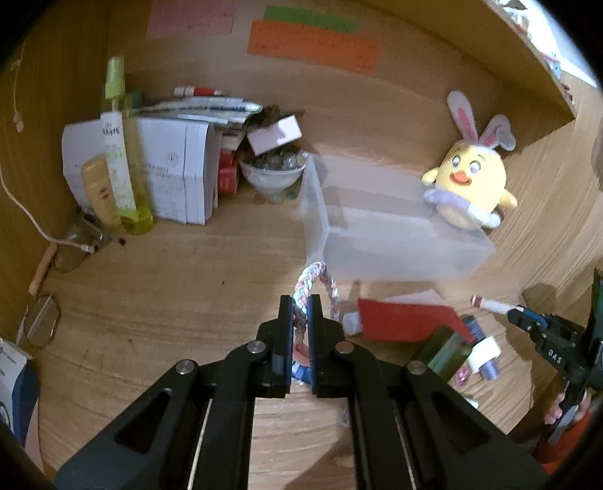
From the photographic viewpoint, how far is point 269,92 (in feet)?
1.028

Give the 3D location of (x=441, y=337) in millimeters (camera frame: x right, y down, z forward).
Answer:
(109, 73, 146)

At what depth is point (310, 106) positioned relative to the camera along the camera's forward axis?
0.340 metres

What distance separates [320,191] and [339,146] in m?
0.214

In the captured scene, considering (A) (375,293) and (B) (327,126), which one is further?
(B) (327,126)

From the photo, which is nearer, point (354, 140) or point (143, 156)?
point (143, 156)

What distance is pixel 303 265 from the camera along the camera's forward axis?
0.263 m

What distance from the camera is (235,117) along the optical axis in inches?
8.79

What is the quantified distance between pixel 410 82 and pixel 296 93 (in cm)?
21.1

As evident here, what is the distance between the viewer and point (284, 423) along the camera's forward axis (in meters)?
0.139

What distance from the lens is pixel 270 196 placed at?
33.6 centimetres

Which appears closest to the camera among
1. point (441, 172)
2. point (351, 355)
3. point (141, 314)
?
point (351, 355)

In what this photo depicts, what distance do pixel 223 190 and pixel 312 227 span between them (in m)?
0.148

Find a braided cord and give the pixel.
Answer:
[314,279]

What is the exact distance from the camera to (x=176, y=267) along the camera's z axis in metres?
0.225

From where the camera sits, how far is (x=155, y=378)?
139mm

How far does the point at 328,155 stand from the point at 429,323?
33.2 cm

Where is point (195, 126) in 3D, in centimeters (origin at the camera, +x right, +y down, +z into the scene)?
(-10.7, -11.9, 19.5)
